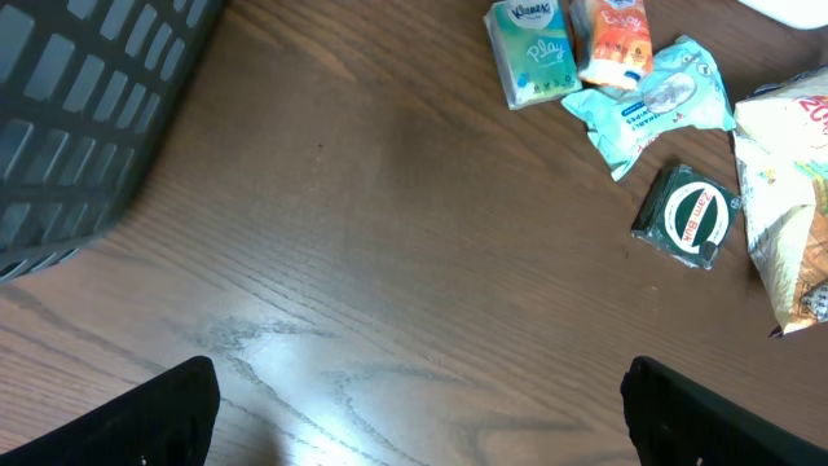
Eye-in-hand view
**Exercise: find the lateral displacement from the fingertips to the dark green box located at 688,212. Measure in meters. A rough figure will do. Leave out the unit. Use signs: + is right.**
+0.21

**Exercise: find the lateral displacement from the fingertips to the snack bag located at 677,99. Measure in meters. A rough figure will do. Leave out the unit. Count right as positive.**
+0.19

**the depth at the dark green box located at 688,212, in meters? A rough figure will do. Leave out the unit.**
0.32

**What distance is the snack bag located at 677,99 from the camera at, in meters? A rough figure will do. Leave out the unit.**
0.31

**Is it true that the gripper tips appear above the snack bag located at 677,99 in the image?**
no

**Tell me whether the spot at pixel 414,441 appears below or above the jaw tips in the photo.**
below

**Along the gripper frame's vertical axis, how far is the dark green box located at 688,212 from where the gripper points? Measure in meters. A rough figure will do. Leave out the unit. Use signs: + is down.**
+0.06

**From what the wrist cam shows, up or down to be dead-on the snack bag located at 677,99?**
up

